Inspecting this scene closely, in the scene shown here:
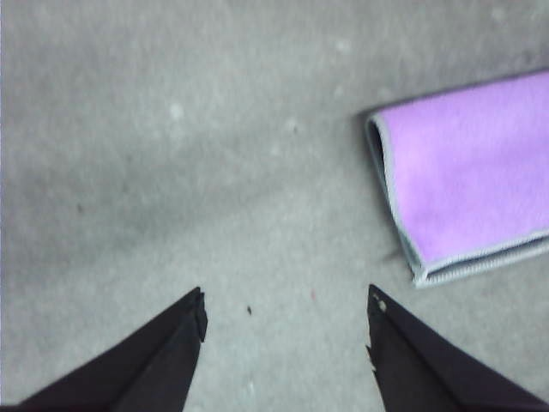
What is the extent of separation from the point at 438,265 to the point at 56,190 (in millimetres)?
254

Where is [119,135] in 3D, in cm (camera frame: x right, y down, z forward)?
(-10.8, -4.6, 25.6)

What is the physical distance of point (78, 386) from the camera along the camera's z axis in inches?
2.89

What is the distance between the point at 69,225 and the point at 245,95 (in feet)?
0.467

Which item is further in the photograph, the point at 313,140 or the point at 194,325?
the point at 313,140

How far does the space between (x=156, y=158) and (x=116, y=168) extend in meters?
0.026

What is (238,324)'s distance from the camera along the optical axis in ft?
0.849

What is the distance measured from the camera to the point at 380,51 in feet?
0.946

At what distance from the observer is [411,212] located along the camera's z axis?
0.889 ft

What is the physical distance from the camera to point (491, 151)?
284mm

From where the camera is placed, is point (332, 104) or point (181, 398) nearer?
point (181, 398)

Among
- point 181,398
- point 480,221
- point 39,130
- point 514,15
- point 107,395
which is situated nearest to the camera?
point 107,395

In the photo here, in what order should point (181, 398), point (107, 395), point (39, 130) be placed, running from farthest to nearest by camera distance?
point (39, 130) → point (181, 398) → point (107, 395)

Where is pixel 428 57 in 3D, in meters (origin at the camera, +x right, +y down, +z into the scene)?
(0.107, -0.111, 0.294)

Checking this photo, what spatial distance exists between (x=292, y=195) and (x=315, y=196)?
0.016 metres

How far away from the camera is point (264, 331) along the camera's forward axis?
0.261 metres

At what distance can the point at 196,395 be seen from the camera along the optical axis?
0.251m

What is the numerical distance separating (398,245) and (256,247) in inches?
3.99

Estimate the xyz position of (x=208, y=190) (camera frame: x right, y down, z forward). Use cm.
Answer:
(-5.2, -1.0, 26.2)

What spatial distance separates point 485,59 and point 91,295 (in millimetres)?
327

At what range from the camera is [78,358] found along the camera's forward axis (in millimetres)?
242

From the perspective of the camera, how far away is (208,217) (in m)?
0.261

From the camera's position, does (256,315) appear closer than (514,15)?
Yes
